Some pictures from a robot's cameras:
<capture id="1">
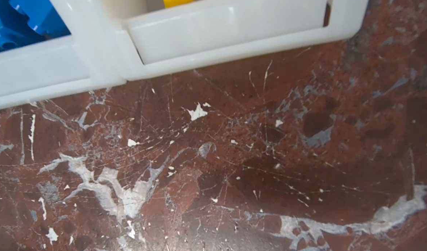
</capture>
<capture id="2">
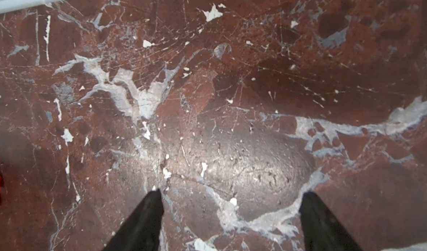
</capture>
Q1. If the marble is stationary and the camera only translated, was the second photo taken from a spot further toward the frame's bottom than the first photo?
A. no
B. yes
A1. B.

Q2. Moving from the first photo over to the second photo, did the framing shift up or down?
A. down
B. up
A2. A.

